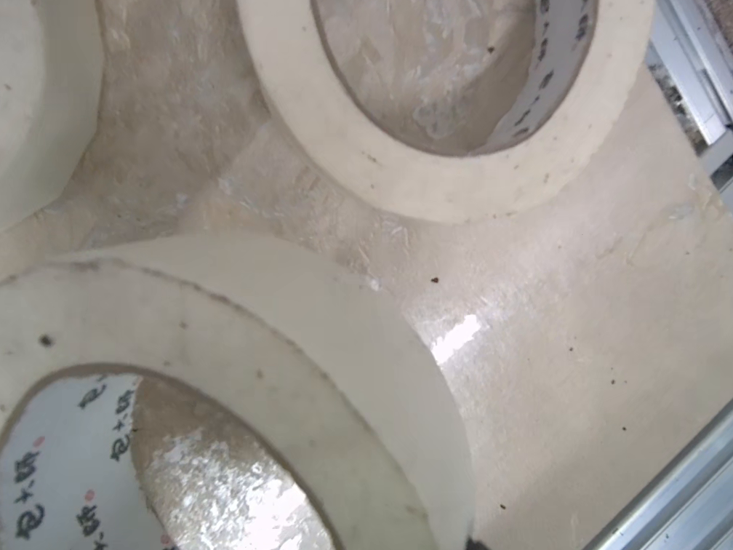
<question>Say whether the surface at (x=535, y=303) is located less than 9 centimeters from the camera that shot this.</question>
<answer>no</answer>
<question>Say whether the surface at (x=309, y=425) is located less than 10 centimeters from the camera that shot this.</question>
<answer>yes</answer>
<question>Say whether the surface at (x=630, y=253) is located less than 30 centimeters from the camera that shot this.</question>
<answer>yes</answer>
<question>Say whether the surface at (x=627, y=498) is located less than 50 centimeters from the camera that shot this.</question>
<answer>yes</answer>
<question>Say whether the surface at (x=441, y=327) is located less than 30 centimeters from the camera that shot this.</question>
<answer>yes</answer>
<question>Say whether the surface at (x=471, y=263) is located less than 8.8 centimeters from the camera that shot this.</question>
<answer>no</answer>
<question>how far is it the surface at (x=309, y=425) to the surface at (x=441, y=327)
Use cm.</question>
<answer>about 11.9 centimeters</answer>
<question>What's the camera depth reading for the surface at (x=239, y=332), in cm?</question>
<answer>about 7.2 centimeters</answer>
